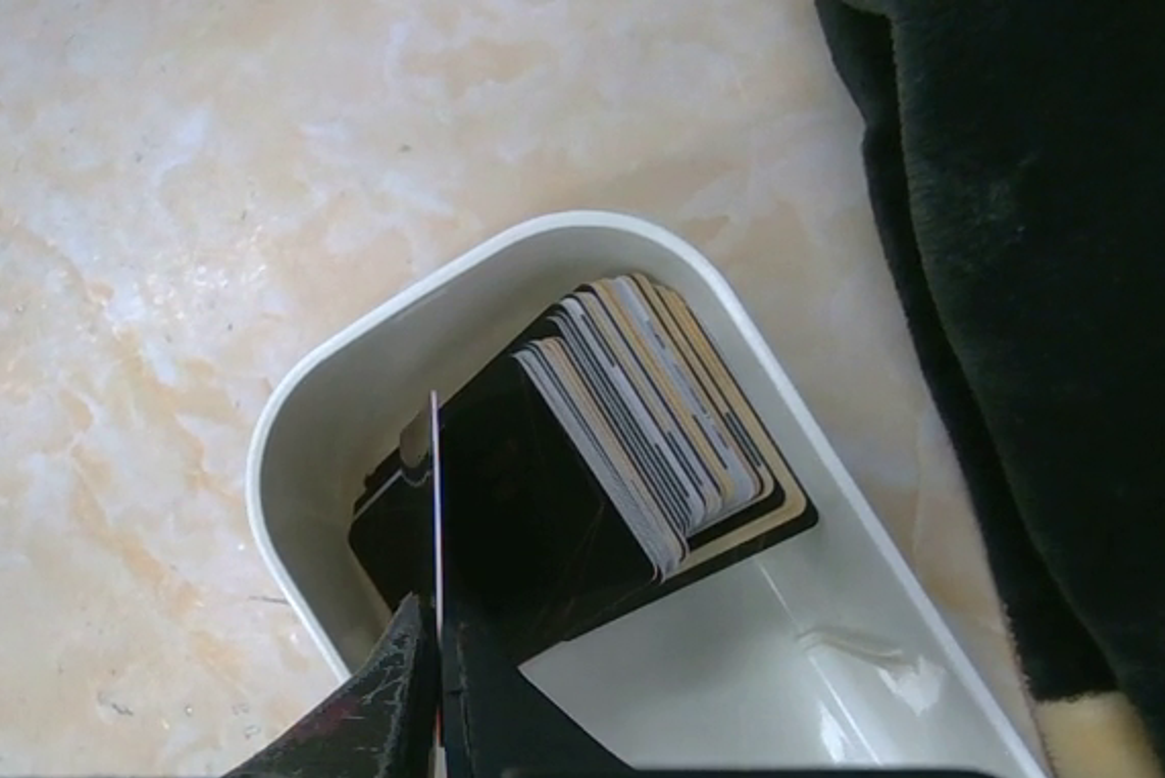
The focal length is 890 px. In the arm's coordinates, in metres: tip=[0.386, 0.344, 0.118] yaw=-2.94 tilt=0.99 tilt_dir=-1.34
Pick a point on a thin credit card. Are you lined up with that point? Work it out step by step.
Thin credit card: pixel (435, 491)
Spot straight below the gripper: (467, 613)
Offset right in the picture ≈ -0.006 m
Offset up in the picture ≈ 0.027 m
Picture right, in the arm's axes = (cos(yaw), sin(yaw)) = (cos(-2.94), sin(-2.94)) = (-0.980, -0.200)
Picture up, in the arm's axes = (-sin(yaw), cos(yaw)) = (0.200, -0.980)
Move = offset right × picture right + offset up × picture up = -0.006 × (-0.980, -0.200) + 0.027 × (0.200, -0.980) = (0.011, -0.025) m
Goal = tip + move = (0.386, 0.344) + (0.011, -0.025) = (0.397, 0.319) m
Distance to move = √(0.011² + (-0.025)²) = 0.027 m
Lined up (within 0.02 m)? 0.027 ≥ 0.02, so no
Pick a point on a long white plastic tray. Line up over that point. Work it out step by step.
Long white plastic tray: pixel (278, 470)
Spot straight below the gripper: (467, 613)
Offset right in the picture ≈ -0.036 m
Offset up in the picture ≈ 0.029 m
Picture right, in the arm's axes = (cos(yaw), sin(yaw)) = (cos(-2.94), sin(-2.94)) = (-0.980, -0.200)
Picture up, in the arm's axes = (-sin(yaw), cos(yaw)) = (0.200, -0.980)
Move = offset right × picture right + offset up × picture up = -0.036 × (-0.980, -0.200) + 0.029 × (0.200, -0.980) = (0.041, -0.021) m
Goal = tip + move = (0.386, 0.344) + (0.041, -0.021) = (0.427, 0.323) m
Distance to move = √(0.041² + (-0.021)²) = 0.046 m
Already lined up (within 0.02 m)? 0.046 ≥ 0.02, so no
